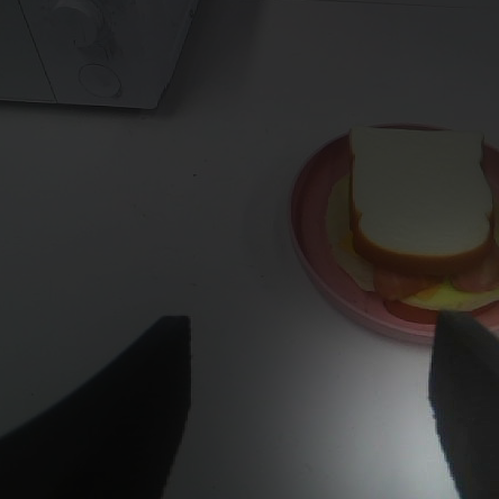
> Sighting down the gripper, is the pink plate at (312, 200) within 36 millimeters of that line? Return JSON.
{"result": false}
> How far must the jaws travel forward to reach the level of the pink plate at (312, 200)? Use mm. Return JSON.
{"result_mm": 320}
